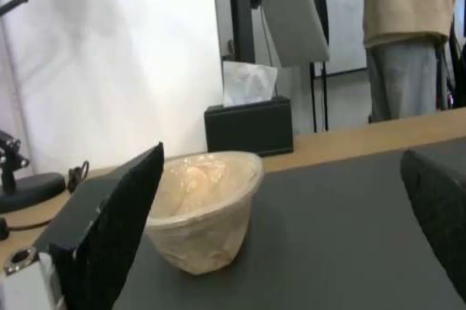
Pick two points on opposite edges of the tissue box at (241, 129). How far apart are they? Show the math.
Physical size ≈ 19.4 cm
Edges: (206, 134), (291, 124)
Size in pixels = √((291 − 206)² + (134 − 124)²) = 86 px
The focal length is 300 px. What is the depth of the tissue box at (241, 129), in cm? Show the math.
Distance from the camera = focal length × physical size / size in pixels = 300 × 19.4 / 86 = 67.7 cm
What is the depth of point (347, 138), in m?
0.757
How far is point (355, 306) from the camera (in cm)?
26.5
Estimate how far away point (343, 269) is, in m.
0.307
